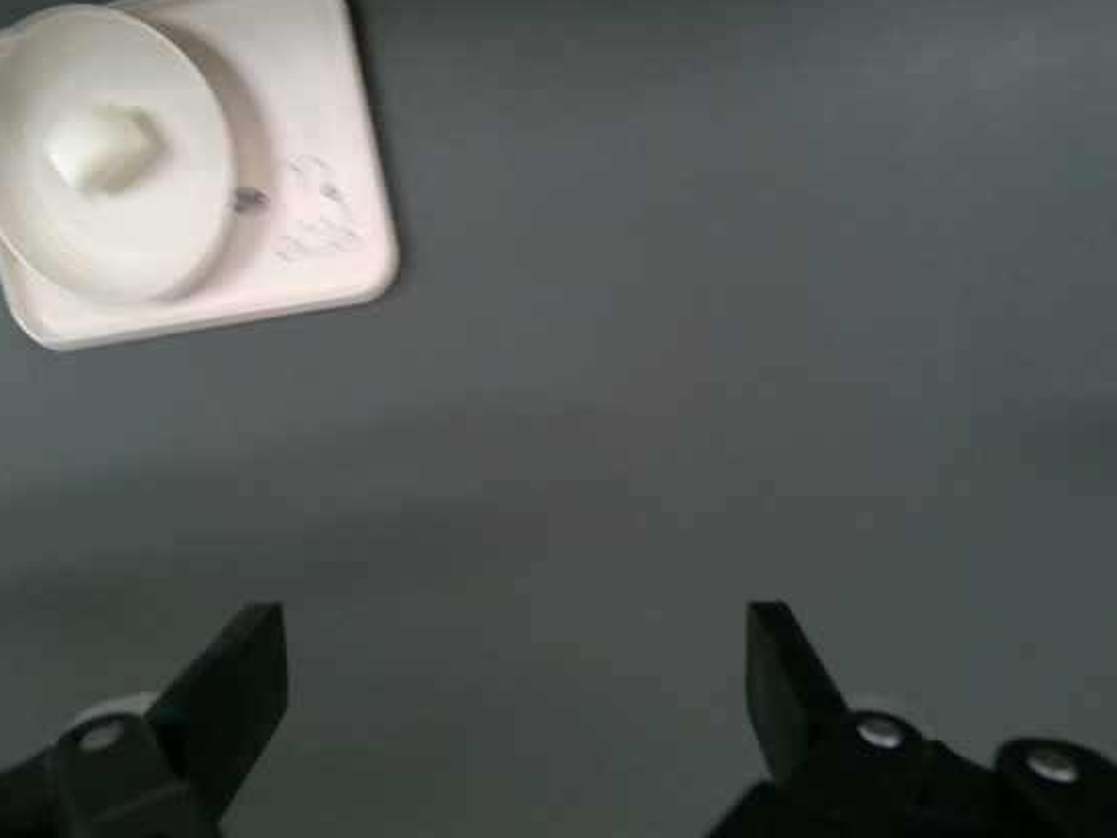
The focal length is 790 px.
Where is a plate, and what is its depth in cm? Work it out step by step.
Position in the image: (137, 243)
Opposite edges: (100, 9), (100, 300)
Size in pixels = 300 - 9 = 291 px
Actual size: about 20.1 cm
Distance = focal length * actual size / size in pixels = 790 * 20.1 / 291 = 54.6 cm
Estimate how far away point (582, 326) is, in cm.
53.2
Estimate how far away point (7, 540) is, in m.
0.64
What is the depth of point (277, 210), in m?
0.54
